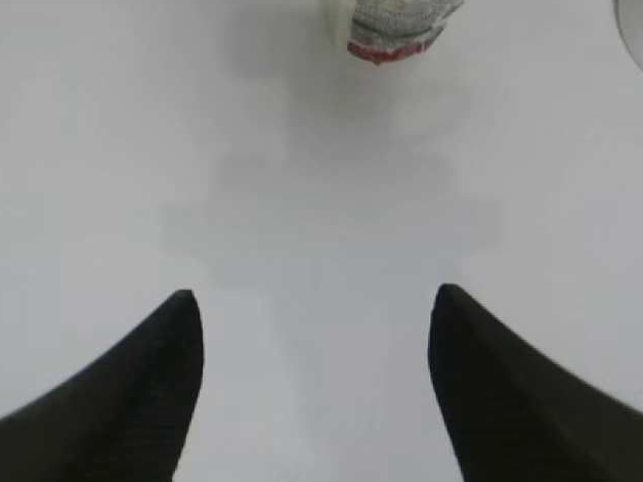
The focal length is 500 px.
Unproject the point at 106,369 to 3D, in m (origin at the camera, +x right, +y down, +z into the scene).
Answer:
(-0.035, 0.021, 0.084)

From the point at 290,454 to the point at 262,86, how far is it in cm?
15.8

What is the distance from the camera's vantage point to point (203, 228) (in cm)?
21.6

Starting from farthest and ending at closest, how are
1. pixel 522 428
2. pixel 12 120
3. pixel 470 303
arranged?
pixel 12 120 → pixel 470 303 → pixel 522 428

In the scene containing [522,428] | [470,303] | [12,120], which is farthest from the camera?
[12,120]

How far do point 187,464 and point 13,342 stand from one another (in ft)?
0.29

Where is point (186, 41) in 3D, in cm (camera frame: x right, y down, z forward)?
(-5.8, -8.6, 21.5)

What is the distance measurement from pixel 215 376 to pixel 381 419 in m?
0.07

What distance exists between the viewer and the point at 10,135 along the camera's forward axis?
0.21 meters

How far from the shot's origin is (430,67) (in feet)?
0.71

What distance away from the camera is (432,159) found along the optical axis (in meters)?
0.22

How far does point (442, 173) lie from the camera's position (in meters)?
0.22

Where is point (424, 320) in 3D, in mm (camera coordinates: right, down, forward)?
(44, 34, 218)

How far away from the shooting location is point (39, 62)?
8.44 inches

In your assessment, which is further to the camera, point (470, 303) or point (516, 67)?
point (516, 67)

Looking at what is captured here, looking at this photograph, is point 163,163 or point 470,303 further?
point 163,163

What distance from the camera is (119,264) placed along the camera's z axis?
0.710 feet

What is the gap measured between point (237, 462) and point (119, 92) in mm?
165

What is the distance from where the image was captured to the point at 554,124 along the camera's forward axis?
217 mm

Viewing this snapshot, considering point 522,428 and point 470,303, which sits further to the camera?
point 470,303

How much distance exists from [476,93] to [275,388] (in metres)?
0.15

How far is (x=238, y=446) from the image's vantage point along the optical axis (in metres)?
0.22
